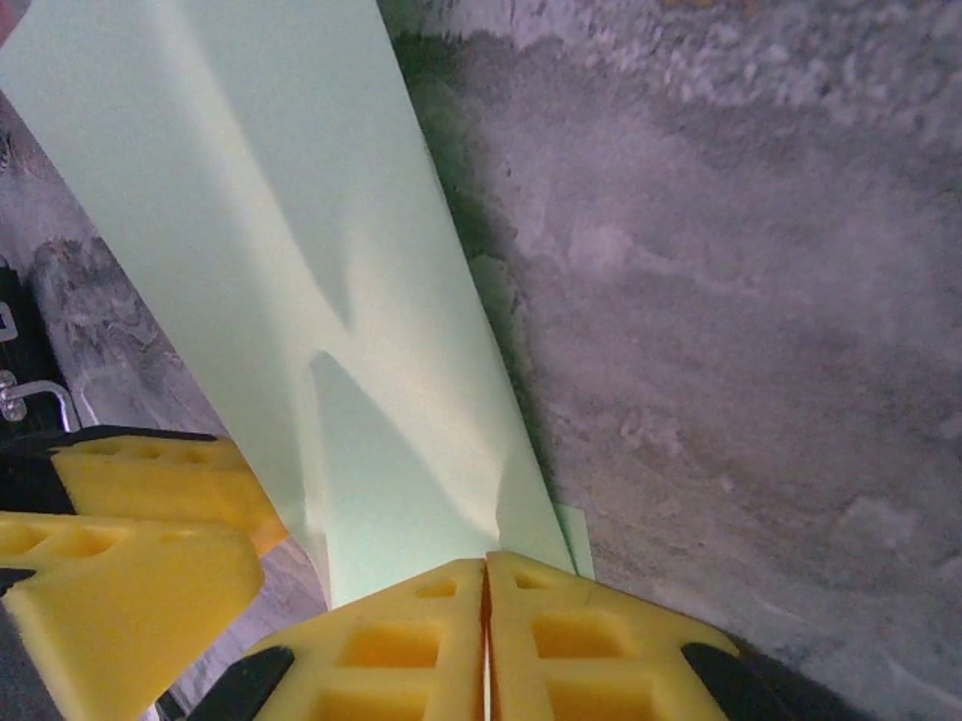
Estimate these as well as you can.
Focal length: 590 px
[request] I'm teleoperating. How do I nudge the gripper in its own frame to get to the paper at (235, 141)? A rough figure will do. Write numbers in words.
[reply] Left forty-one millimetres, then up sixty-four millimetres, then forward thirty-two millimetres.
